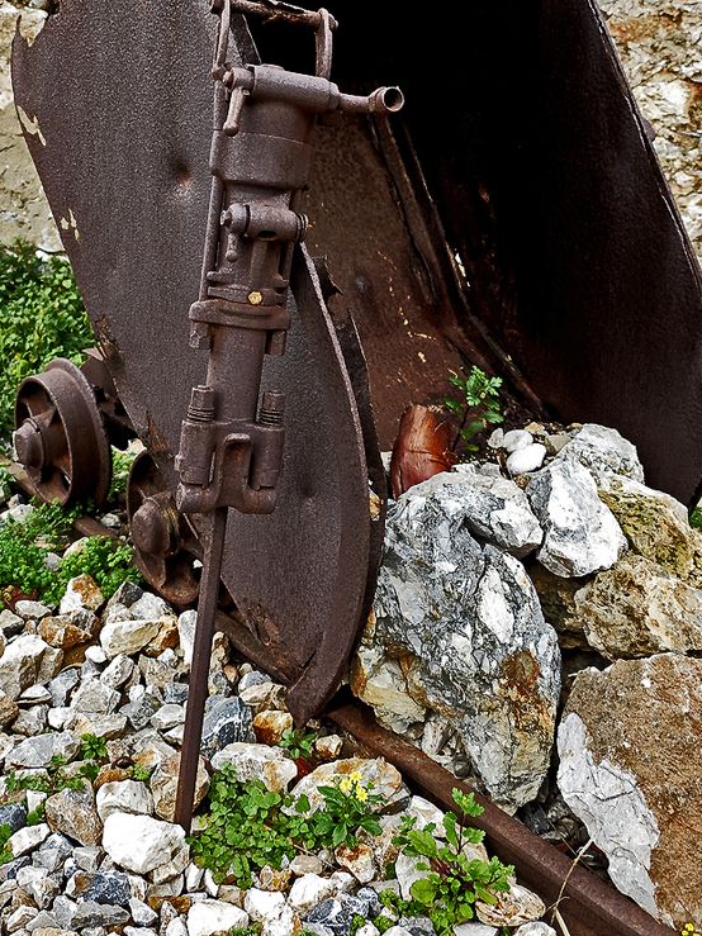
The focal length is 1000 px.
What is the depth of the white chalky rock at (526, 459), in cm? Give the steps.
Edge pixels: (506, 468), (546, 451)
Physical size ≈ 10.4 cm
Size in the image = √((546 - 506)² + (468 - 451)²) = 43 px
Distance = focal length · physical size / size in the image = 1000 · 10.4 / 43 = 241.9 cm
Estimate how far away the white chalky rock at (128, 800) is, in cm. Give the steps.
Edge pixels: (96, 803), (151, 795)
Physical size ≈ 10.3 cm
Size in the image = √((151 - 96)² + (803 - 795)²) = 56 px
Distance = focal length · physical size / size in the image = 1000 · 10.3 / 56 = 183.9 cm
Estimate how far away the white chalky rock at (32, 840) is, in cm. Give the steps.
Edge pixels: (11, 849), (49, 827)
Physical size ≈ 7.8 cm
Size in the image = √((49 - 11)² + (849 - 827)²) = 44 px
Distance = focal length · physical size / size in the image = 1000 · 7.8 / 44 = 177.3 cm
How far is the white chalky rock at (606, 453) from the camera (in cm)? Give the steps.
Edge pixels: (573, 432), (643, 483)
Physical size ≈ 20.2 cm
Size in the image = √((643 - 573)² + (483 - 432)²) = 87 px
Distance = focal length · physical size / size in the image = 1000 · 20.2 / 87 = 232.2 cm
